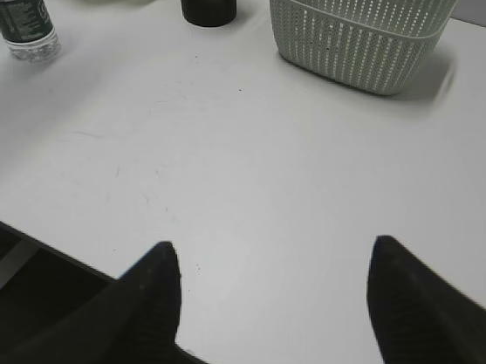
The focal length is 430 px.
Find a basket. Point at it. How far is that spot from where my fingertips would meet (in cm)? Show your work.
Where the fingertips would meet: pixel (277, 272), depth ≈ 12.1 cm
Basket: pixel (367, 39), depth ≈ 45.9 cm
Forward = object depth − fingertip depth = 45.9 − 12.1 = 33.8 cm
Right of the fingertips ≈ 9.4 cm
Down from the fingertips ≈ -17.9 cm
Distance = √(forward² + right² + down²) = √(33.8² + 9.4² + (-17.9)²) = 39.4 cm
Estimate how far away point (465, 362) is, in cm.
6.7
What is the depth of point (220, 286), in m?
0.357
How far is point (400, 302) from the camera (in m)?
0.097
